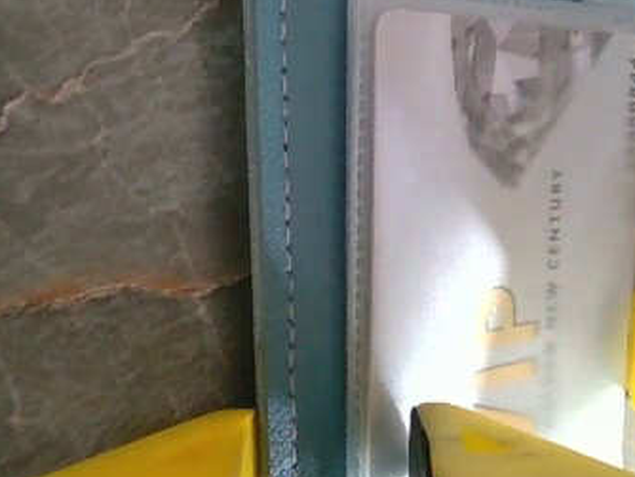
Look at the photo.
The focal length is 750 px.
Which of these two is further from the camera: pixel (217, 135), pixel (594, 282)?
Pixel (594, 282), by depth.
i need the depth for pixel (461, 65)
Somewhere near 9.5 centimetres.
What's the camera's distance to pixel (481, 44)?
Roughly 9.6 centimetres.
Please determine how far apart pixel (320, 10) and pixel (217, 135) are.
Somewhere around 1.9 centimetres.
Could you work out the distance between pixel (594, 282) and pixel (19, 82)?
Approximately 8.4 centimetres.
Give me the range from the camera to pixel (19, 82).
7.7 centimetres from the camera.
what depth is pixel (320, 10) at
Approximately 8.8 centimetres.
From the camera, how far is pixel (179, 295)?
Pixel (179, 295) sits about 9.0 centimetres away.
